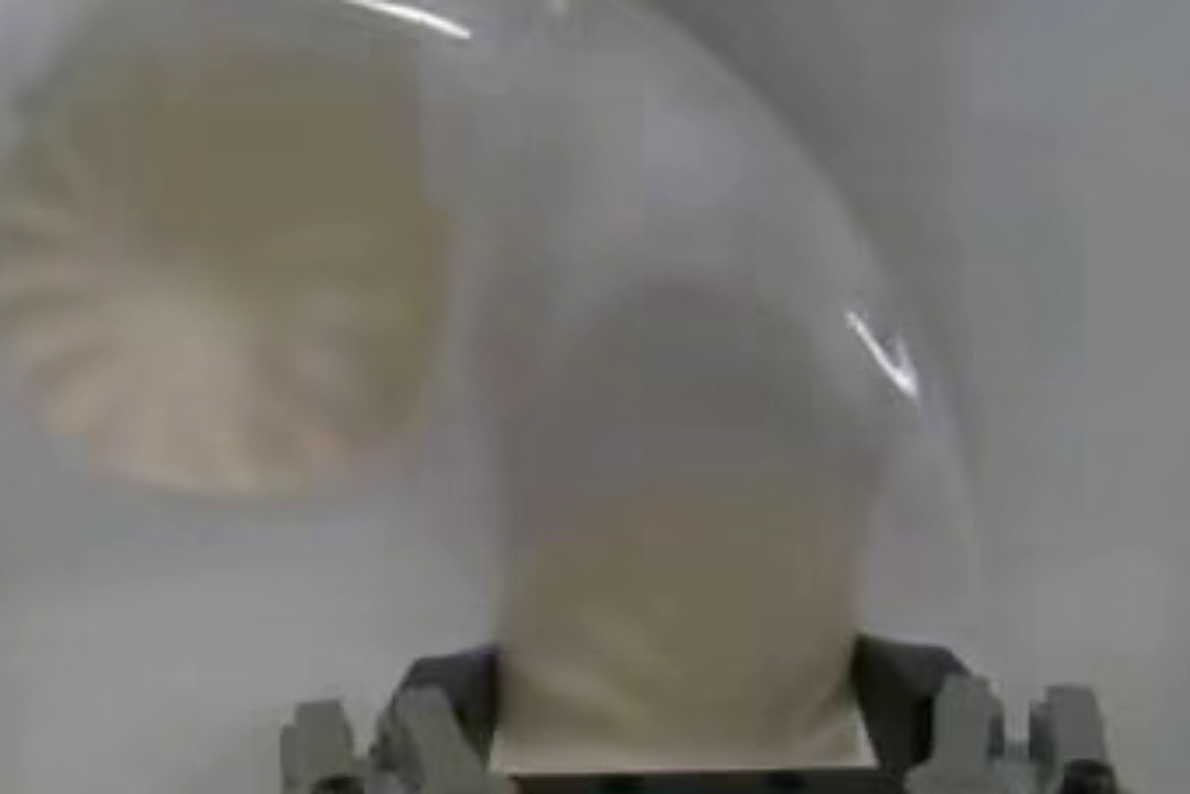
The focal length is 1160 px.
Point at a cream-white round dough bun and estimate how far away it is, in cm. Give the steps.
Position in the image: (211, 246)
Opposite edges: (215, 54), (215, 494)
Span in the image = 494 - 54 = 440 px
Physical span ~ 8.8 cm
Depth = focal length * physical span / span in the image = 1160 * 8.8 / 440 = 23.2 cm
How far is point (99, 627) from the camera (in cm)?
22.2
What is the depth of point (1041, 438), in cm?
27.6
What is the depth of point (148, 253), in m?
0.225
